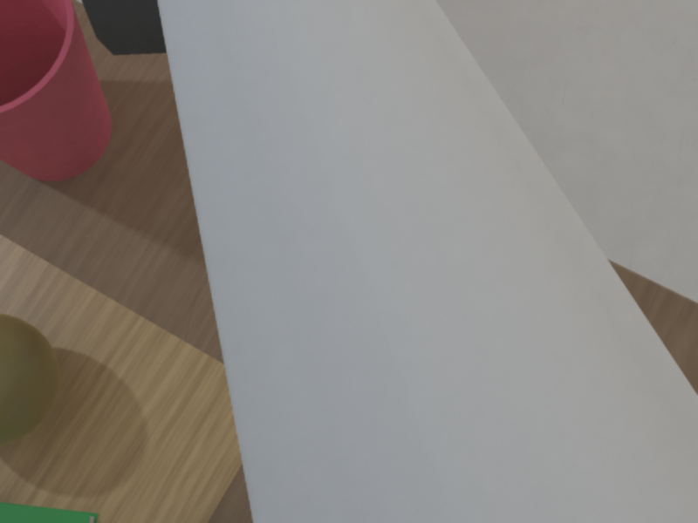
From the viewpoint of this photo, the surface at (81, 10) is 520 mm away.
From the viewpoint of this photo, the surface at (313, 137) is 164 mm away.
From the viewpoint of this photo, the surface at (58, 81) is 391 mm away.
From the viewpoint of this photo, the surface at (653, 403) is 121 mm away.
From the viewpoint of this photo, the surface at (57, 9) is 430 mm away.
